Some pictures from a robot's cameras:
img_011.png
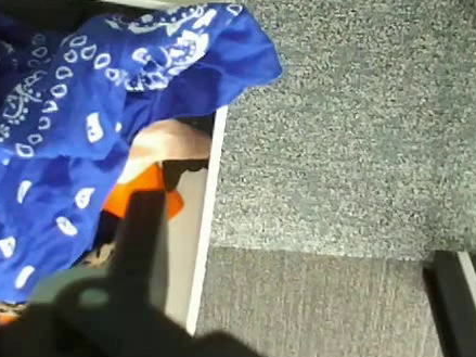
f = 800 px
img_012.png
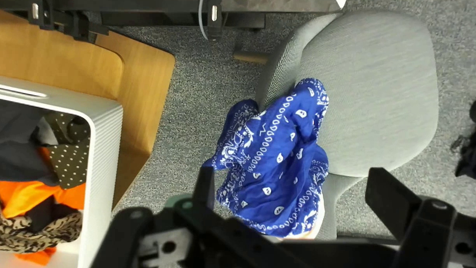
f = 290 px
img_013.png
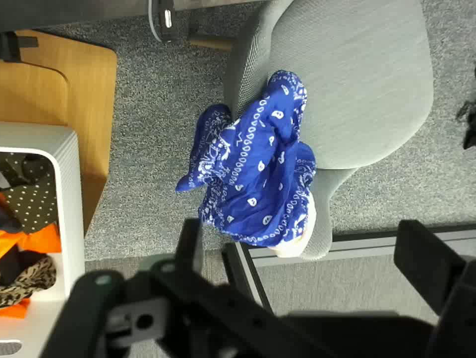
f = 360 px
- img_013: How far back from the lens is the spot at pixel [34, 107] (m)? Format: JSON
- {"estimate_m": 0.58}
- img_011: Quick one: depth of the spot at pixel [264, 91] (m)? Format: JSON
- {"estimate_m": 1.38}
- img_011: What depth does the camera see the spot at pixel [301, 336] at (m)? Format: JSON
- {"estimate_m": 1.61}
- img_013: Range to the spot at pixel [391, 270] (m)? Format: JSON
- {"estimate_m": 1.67}
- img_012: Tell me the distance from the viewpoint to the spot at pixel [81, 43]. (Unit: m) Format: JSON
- {"estimate_m": 0.52}
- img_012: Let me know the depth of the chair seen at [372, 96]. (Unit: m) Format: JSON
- {"estimate_m": 0.74}
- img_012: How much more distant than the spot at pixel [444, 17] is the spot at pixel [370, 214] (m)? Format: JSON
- {"estimate_m": 0.28}
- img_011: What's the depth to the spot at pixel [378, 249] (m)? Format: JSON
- {"estimate_m": 1.52}
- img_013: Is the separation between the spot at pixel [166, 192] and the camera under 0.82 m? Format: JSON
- {"estimate": false}
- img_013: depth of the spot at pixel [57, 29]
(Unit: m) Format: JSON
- {"estimate_m": 1.14}
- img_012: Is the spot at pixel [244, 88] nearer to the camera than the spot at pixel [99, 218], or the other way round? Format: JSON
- {"estimate": "spot at pixel [99, 218]"}
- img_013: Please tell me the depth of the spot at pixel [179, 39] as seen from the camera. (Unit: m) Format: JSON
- {"estimate_m": 1.21}
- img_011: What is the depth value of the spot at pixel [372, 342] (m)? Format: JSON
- {"estimate_m": 1.60}
